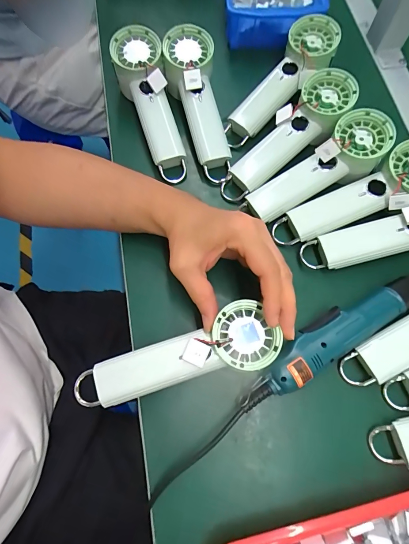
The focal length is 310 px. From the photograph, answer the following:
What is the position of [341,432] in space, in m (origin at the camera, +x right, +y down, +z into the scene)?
(0.136, 0.159, 0.311)

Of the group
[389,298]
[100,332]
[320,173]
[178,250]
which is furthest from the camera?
[100,332]

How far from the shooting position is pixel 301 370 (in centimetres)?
29.3

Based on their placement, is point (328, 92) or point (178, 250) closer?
point (178, 250)

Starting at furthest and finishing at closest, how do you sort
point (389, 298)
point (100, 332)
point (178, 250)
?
point (100, 332)
point (389, 298)
point (178, 250)

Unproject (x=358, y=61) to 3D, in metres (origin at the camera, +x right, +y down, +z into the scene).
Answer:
(0.221, -0.301, 0.448)

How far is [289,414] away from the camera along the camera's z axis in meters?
0.314

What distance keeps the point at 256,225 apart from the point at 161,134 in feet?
0.642

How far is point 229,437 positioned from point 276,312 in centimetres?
13.9

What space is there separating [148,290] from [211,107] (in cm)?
24.4

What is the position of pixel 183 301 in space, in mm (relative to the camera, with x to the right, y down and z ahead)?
(-23, 34, 353)

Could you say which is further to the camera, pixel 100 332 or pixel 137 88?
pixel 100 332

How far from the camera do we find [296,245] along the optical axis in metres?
0.364

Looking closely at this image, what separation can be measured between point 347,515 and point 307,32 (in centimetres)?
52.6

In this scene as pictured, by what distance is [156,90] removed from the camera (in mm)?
384

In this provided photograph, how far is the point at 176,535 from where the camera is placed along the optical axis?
0.280m

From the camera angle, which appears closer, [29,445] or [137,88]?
[29,445]

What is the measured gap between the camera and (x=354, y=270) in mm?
356

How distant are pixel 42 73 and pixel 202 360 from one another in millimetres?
655

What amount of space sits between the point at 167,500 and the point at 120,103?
48.1 centimetres

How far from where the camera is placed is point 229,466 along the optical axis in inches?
11.79

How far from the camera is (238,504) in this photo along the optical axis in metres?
0.288

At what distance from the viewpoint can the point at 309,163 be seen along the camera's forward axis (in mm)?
366
